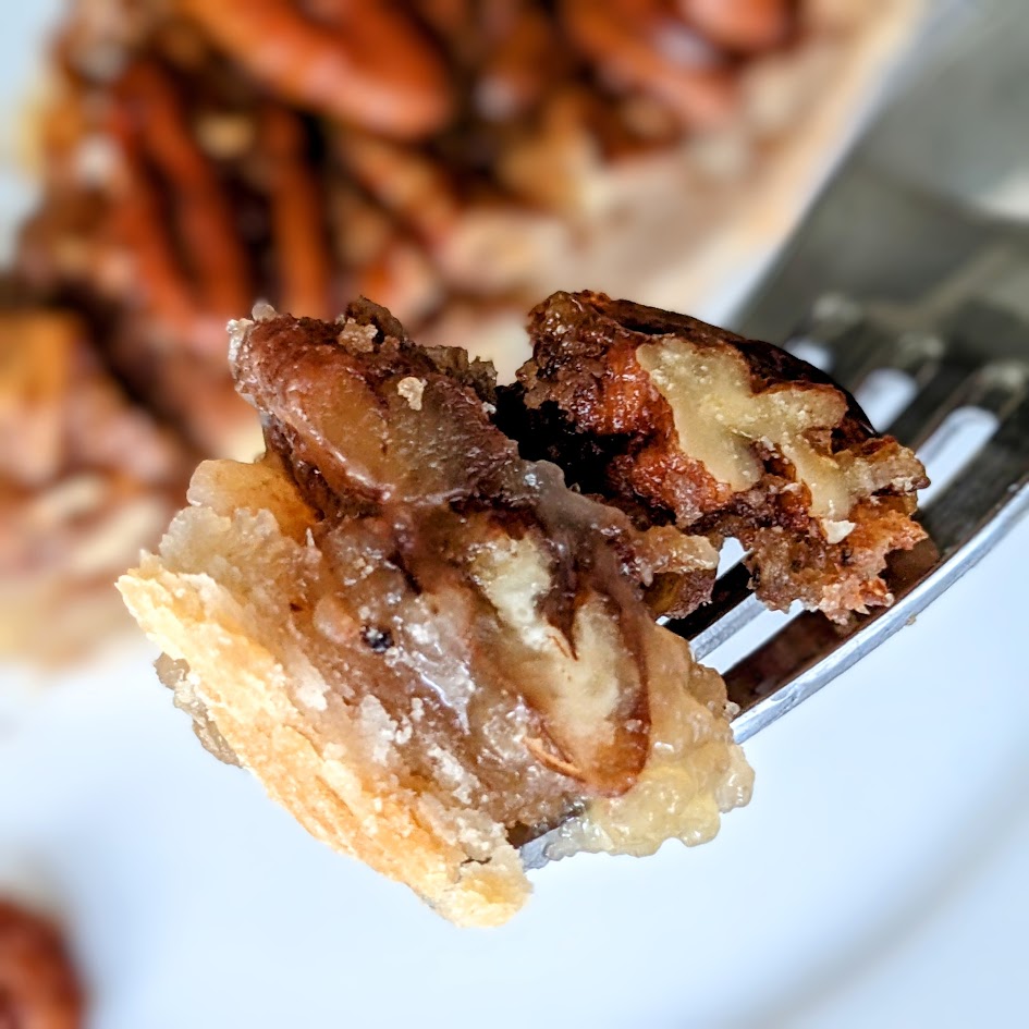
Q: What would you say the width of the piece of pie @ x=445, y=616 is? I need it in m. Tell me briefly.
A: Edge to edge, the piece of pie @ x=445, y=616 spans 0.031 meters.
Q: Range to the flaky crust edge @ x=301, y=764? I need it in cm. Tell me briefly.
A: Measured from the camera, the flaky crust edge @ x=301, y=764 is 8.5 centimeters away.
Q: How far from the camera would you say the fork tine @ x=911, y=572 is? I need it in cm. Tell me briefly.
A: The distance from the camera to the fork tine @ x=911, y=572 is 9.8 centimeters.
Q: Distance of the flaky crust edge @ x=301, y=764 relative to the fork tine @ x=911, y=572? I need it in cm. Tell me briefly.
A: The distance separating the fork tine @ x=911, y=572 and the flaky crust edge @ x=301, y=764 is roughly 3.6 centimeters.
